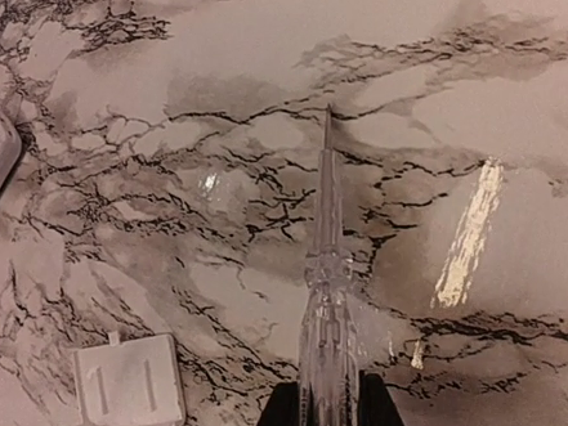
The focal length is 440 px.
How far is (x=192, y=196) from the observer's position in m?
0.159

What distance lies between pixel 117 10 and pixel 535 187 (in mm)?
218

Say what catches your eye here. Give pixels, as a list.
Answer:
- clear thin rod (329, 281)

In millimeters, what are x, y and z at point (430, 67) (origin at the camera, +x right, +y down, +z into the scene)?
(50, -49, 139)

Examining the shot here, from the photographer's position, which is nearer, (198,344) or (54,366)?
(198,344)

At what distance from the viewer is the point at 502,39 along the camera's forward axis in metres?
0.132

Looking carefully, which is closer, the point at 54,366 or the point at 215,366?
the point at 215,366

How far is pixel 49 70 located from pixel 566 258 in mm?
262

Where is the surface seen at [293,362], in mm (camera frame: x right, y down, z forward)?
(2, 45, 130)

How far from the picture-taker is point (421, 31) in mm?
144

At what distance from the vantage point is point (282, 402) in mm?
83

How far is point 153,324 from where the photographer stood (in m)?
0.150

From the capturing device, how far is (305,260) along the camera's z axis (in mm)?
137

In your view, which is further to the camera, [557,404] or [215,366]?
[215,366]

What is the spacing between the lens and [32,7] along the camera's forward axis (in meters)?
0.261

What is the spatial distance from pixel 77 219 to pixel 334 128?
115 mm

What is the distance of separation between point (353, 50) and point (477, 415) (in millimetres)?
127

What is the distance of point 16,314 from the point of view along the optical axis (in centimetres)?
17.9
